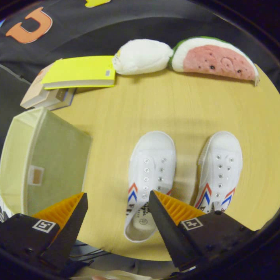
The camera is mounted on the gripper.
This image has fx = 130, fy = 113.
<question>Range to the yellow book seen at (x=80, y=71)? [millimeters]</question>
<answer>332</answer>
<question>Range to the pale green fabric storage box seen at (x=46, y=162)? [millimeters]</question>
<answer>186</answer>
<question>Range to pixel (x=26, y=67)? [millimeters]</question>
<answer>409</answer>
